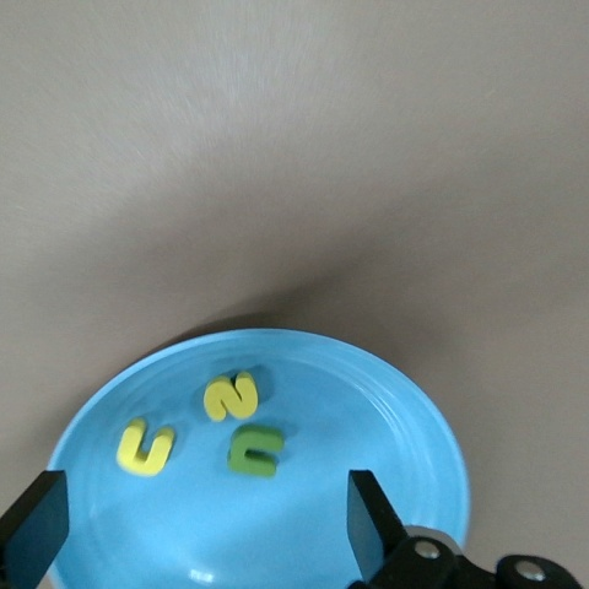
- Does the blue plate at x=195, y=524 appear on the left or right relative to the tool tip? Tell me briefly.
- Looks like left.
- What is the remaining forward travel for the fingers to reach the blue plate? Tell me briefly.
- Close to 7.3cm.
- To aim at the blue plate, must I shift up or down in what my camera sees? Tell me briefly.
- Should be down.
